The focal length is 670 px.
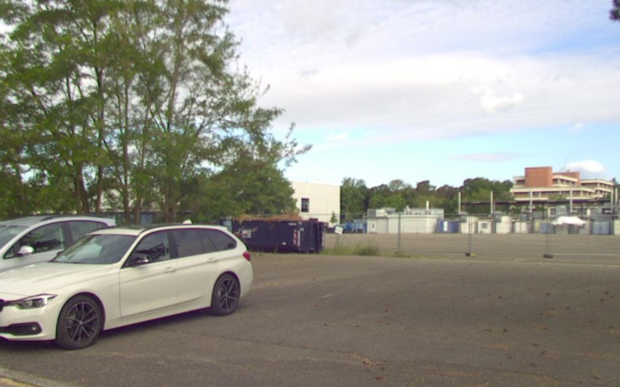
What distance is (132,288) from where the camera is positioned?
28.6ft

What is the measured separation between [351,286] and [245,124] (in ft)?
34.7

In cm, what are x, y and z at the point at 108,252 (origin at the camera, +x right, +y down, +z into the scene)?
(-315, 90, 1032)

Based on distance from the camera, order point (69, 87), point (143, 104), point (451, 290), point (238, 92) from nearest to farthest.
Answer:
point (451, 290)
point (69, 87)
point (238, 92)
point (143, 104)

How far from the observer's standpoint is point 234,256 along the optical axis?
1069 centimetres

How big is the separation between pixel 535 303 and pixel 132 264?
257 inches

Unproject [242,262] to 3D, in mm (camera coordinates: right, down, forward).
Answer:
(-1101, 1086, 10804)

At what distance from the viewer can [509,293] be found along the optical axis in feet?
41.2

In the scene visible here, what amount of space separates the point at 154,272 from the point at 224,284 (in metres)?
1.61

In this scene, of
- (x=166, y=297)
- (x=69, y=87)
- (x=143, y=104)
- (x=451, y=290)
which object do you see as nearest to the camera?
(x=166, y=297)

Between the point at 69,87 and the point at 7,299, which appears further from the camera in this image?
the point at 69,87

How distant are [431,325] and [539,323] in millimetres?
1532

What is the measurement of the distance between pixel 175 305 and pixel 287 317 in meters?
1.76

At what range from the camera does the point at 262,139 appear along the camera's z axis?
23.7m

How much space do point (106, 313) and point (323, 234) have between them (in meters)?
25.7

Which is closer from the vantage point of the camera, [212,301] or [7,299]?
[7,299]

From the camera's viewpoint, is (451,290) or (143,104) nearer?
(451,290)

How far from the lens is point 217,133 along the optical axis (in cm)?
2294

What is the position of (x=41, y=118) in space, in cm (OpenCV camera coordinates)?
(-760, -207, 1862)

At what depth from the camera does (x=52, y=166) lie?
56.0ft

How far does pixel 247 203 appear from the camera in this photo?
78.6 feet

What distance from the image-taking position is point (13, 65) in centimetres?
1772

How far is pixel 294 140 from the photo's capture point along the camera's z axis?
75.0 feet
